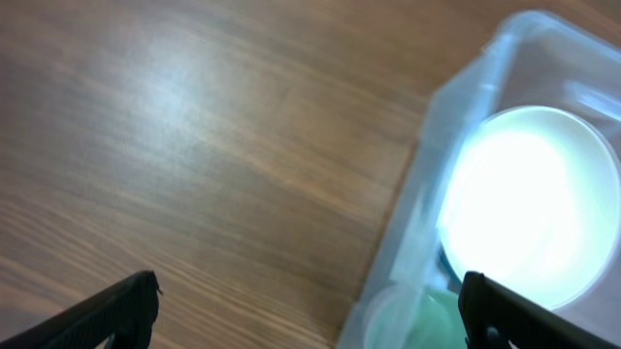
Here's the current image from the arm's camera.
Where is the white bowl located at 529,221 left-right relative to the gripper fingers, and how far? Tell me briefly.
Around 25.0 centimetres to the right.
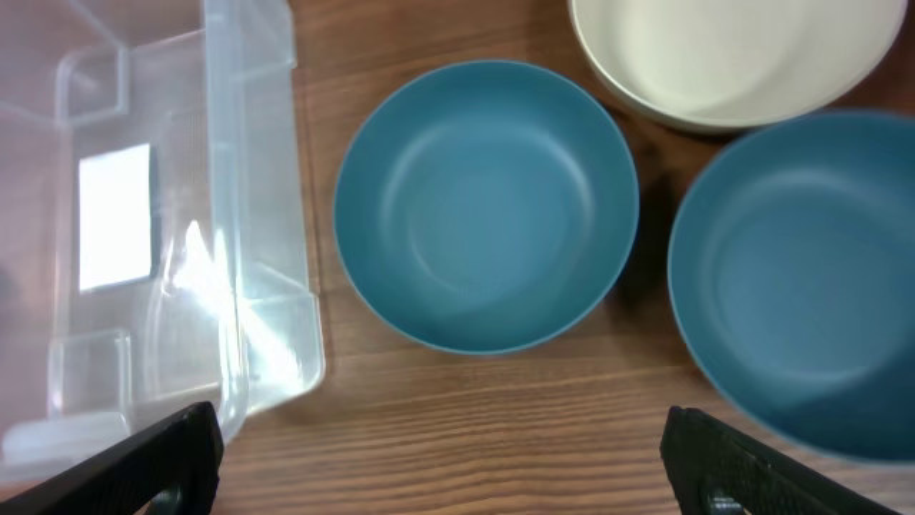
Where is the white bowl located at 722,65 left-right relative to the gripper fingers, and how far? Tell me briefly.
Around 19.9 centimetres to the right.
